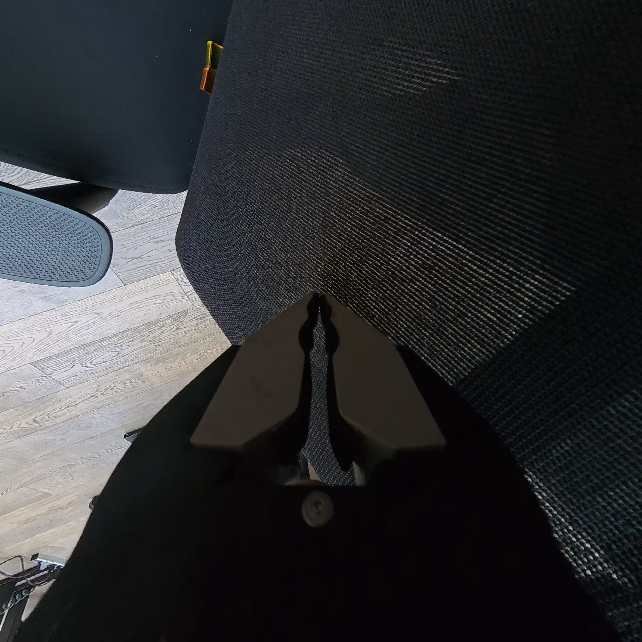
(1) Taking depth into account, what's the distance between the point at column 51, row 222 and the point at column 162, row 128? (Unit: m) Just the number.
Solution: 0.201
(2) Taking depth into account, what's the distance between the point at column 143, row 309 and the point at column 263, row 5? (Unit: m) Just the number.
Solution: 1.025
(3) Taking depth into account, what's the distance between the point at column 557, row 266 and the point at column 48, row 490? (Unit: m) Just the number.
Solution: 2.227
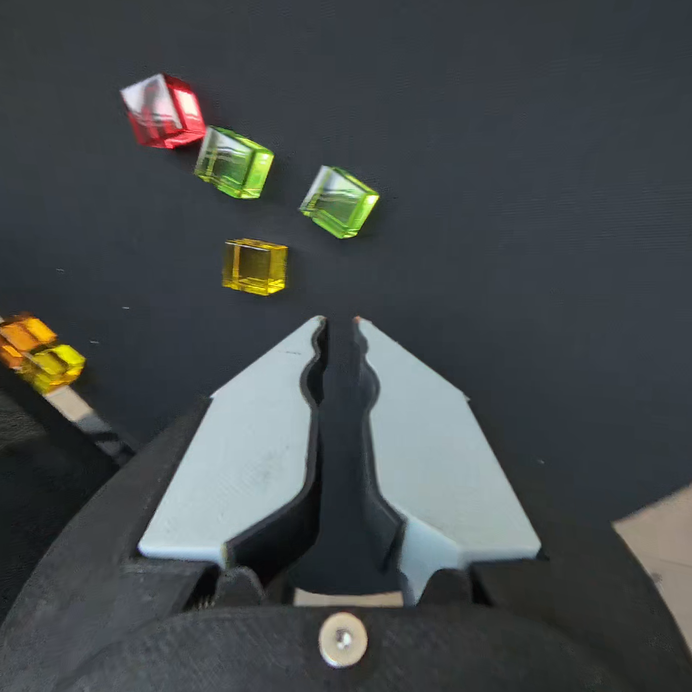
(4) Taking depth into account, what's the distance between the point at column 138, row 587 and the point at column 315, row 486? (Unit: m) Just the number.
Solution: 0.031
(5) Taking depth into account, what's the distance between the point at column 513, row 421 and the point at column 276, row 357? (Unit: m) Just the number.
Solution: 0.163
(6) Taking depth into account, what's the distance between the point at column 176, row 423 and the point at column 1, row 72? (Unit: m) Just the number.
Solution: 0.259
